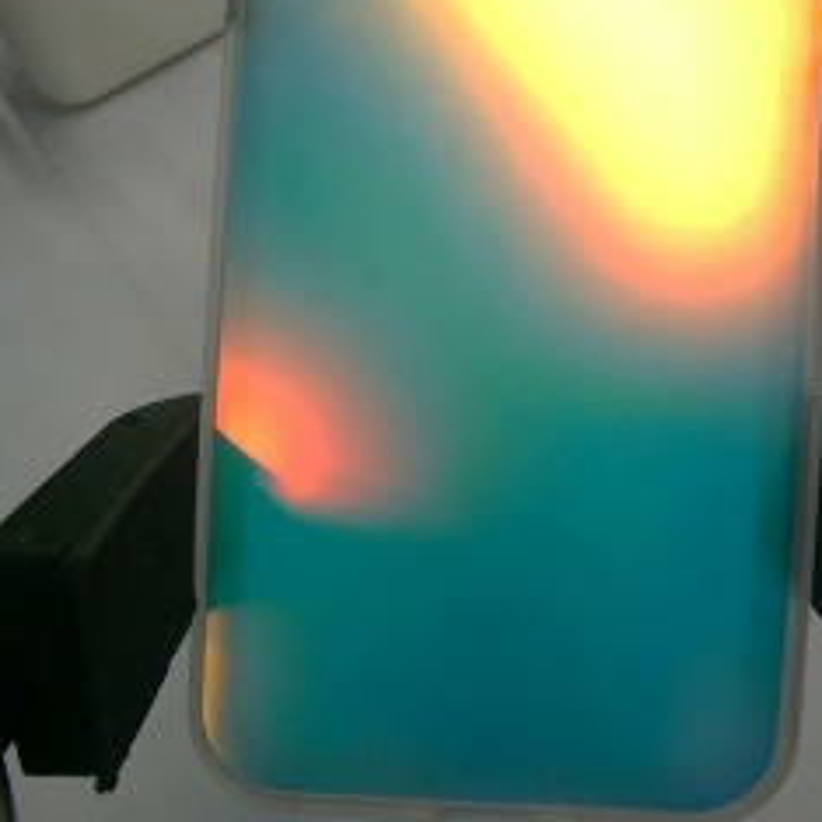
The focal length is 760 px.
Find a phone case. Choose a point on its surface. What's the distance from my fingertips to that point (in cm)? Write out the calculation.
Where the fingertips would meet: at (489, 446), depth: about 11.2 cm
Phone case: at (515, 379), depth: about 7.9 cm
Ahead = object depth - fingertip depth = 7.9 - 11.2 = -3.3 cm
Right of the fingertips: about 0.0 cm
Down from the fingertips: about -0.9 cm
Total distance = sqrt(ahead^2 + right^2 + down^2) = sqrt((-3.3)^2 + 0.0^2 + (-0.9)^2) = 3.4 cm
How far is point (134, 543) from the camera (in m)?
0.069
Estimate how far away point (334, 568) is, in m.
0.080
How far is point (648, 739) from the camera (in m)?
0.081
